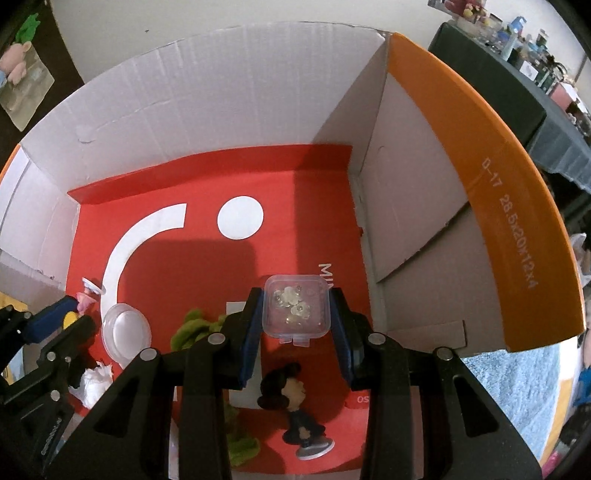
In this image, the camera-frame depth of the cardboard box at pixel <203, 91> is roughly 9.6 cm.
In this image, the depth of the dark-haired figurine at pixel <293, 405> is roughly 9.2 cm.
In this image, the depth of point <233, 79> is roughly 9.2 cm.
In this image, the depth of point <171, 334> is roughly 12.2 cm.
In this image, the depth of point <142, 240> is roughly 14.7 cm.
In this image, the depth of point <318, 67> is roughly 8.7 cm.
